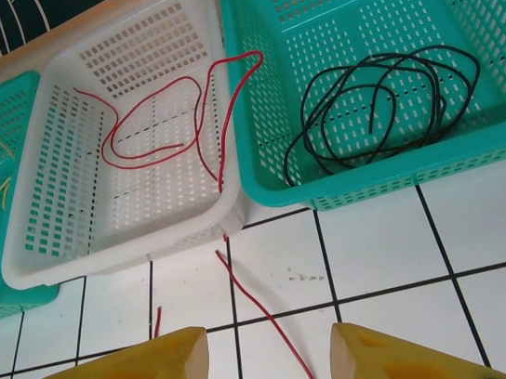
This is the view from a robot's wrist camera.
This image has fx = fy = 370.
Input: Left or right: which way must the jaws travel to line up with the tiles at column 483, row 225?
Output: Right
Input: From the fingertips, how far forward (along the gripper axis) is the tiles at column 483, row 225?
Output: 204 millimeters
